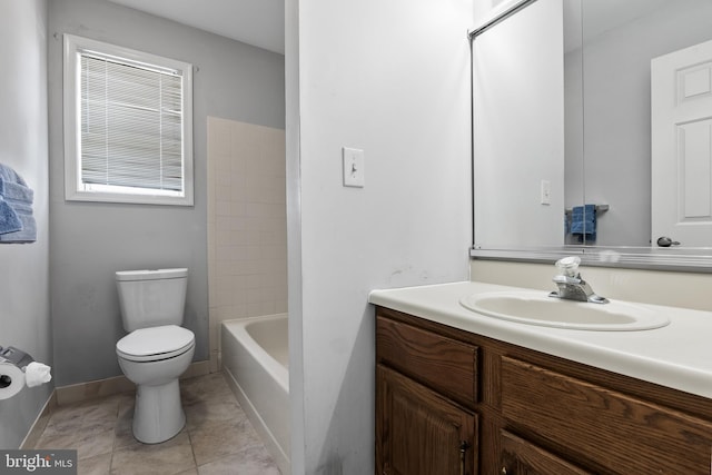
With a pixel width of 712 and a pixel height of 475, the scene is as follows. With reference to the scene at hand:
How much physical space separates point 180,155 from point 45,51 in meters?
0.84

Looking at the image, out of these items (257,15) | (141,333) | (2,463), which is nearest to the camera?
(2,463)

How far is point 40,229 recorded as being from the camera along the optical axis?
175cm

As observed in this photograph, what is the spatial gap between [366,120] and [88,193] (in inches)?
76.2

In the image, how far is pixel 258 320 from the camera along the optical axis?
249cm

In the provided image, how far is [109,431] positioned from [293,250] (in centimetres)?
162

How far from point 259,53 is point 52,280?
2.11 m

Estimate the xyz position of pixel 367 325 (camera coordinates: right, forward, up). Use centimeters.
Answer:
(4, 110, -29)

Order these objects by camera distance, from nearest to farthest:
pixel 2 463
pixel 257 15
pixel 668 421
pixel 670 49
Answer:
pixel 668 421 → pixel 670 49 → pixel 2 463 → pixel 257 15

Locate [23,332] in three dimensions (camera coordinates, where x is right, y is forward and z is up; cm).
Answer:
(-149, 148, -42)

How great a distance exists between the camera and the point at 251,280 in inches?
102

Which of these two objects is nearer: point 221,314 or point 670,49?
point 670,49

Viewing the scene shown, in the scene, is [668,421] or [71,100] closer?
[668,421]

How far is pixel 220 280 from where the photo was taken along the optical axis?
2.46 meters

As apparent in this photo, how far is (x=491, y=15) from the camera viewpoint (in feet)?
4.19

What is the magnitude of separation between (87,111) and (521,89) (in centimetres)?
245

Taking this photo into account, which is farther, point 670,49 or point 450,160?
point 450,160

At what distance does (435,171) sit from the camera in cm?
126

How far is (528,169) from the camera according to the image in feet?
4.16

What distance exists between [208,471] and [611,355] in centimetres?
162

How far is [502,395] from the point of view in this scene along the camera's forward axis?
707 mm

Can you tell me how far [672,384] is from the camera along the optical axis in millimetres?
473

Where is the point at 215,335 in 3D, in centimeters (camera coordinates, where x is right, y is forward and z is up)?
(-104, 243, -72)
